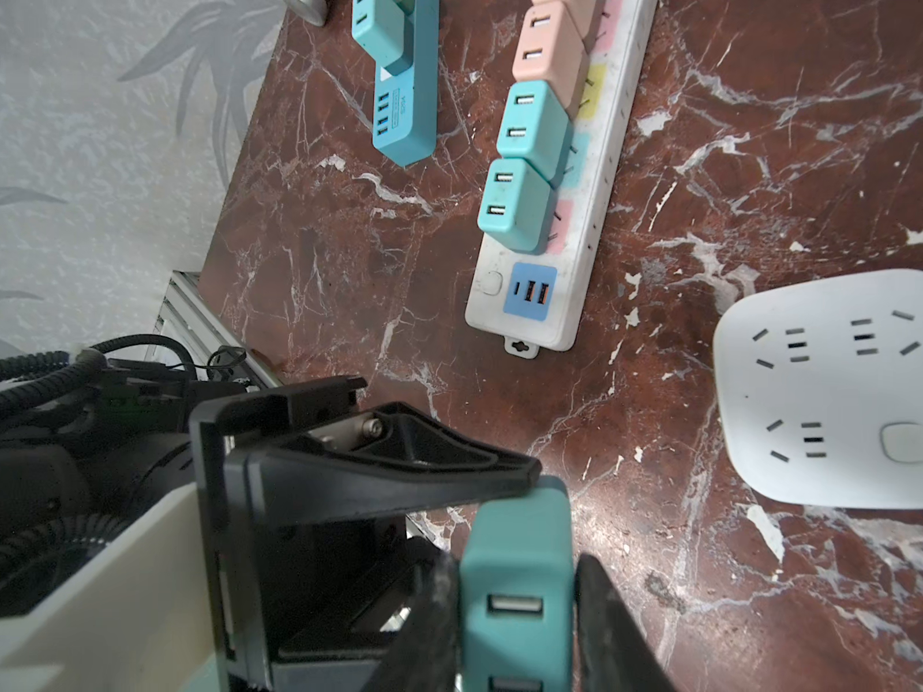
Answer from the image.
Which way the white rounded-square socket block at pixel (855, 390) moves to reach the teal boxy plastic charger plug, left or right in the image: left.
the white rounded-square socket block at pixel (855, 390) is the destination; in depth from the camera, the teal boxy plastic charger plug goes farther
Looking at the image, the white rounded-square socket block at pixel (855, 390) is positioned relative to the teal boxy plastic charger plug in this vertical direction: up.
